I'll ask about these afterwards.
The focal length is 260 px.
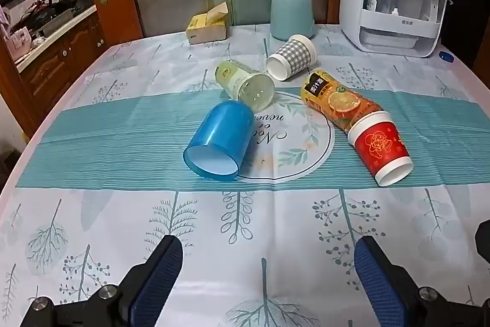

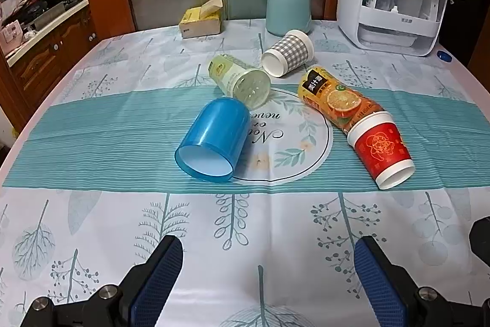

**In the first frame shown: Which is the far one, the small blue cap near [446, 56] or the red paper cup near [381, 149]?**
The small blue cap.

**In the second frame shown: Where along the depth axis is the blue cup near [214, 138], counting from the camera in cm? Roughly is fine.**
28 cm.

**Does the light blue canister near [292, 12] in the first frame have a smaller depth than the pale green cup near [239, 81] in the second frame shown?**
No.

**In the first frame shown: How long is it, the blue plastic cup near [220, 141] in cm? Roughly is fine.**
11 cm.

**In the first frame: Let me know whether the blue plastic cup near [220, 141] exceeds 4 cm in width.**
Yes.

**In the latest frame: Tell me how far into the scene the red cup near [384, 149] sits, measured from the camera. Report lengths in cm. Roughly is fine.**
28 cm.

